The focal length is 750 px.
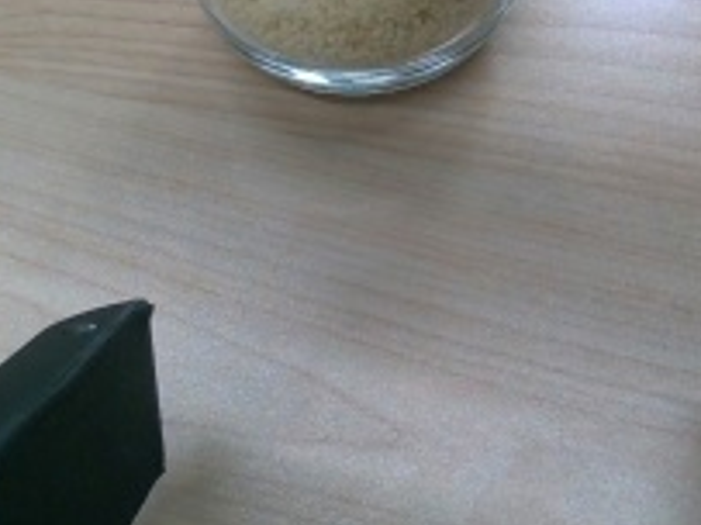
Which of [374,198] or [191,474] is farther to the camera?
[374,198]

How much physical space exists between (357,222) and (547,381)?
40mm

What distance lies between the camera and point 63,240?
127mm

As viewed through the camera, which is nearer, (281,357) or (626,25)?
(281,357)

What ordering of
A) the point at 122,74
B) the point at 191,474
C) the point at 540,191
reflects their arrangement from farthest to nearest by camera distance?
1. the point at 122,74
2. the point at 540,191
3. the point at 191,474

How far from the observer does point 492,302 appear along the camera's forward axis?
11.6 centimetres

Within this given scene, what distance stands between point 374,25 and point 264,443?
0.065 m

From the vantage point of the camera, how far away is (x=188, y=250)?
12.5 cm

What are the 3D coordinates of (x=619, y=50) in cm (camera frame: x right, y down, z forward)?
(5.2, -4.1, 14.1)

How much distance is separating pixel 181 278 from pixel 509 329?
52mm

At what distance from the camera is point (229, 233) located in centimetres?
12.6

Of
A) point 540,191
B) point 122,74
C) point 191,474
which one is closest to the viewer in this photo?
point 191,474

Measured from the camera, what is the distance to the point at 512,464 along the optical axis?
10.3cm

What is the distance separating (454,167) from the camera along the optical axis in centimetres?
12.9

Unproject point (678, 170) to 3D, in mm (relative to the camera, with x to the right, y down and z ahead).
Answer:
(57, -16, 126)

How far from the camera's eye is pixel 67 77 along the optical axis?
14.6cm

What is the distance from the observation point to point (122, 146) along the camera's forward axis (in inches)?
5.39

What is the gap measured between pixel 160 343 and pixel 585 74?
9.0 cm

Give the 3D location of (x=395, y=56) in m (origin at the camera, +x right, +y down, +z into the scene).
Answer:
(0.007, -0.033, 0.122)

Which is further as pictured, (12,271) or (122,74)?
(122,74)

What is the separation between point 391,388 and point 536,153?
0.165ft

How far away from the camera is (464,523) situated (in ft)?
0.325
